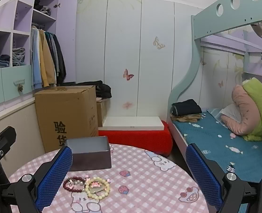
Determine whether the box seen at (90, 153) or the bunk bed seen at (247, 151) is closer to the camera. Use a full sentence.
Out of the box seen at (90, 153) and the bunk bed seen at (247, 151), closest to the camera is the box.
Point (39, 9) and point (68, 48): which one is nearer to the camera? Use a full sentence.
Comparing how far point (39, 9) and point (68, 48) are from the camera, the nearer is point (39, 9).
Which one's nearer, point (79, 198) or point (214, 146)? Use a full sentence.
In the depth comparison of point (79, 198) and point (214, 146), the closer one is point (79, 198).
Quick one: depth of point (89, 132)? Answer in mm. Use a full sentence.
Measured from the camera, point (89, 132) is 1089 millimetres away.
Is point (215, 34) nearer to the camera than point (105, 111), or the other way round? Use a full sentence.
Between point (105, 111) and point (215, 34), the one closer to the camera is point (215, 34).
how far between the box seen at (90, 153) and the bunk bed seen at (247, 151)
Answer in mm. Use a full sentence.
The direct distance between the box seen at (90, 153) and the bunk bed seen at (247, 151) works out to 1211 millimetres.
